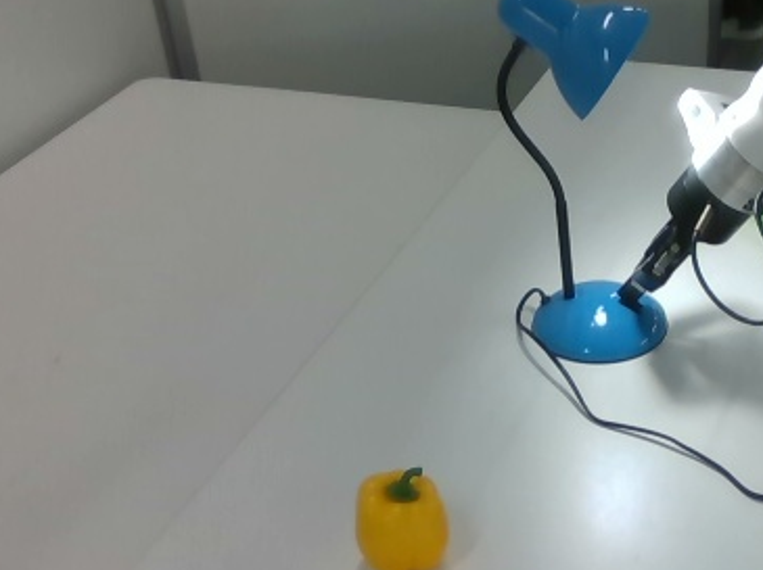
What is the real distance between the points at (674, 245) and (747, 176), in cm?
11.0
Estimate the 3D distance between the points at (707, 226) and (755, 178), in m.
0.07
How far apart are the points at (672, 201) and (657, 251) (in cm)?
5.5
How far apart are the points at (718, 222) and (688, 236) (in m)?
0.03
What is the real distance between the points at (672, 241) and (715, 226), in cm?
4.5
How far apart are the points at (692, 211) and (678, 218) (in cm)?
1.8
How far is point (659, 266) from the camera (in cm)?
119.4
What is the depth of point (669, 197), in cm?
118.7
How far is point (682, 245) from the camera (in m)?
1.19
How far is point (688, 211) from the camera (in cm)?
116.9
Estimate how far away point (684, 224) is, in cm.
117.7
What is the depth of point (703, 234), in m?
1.18
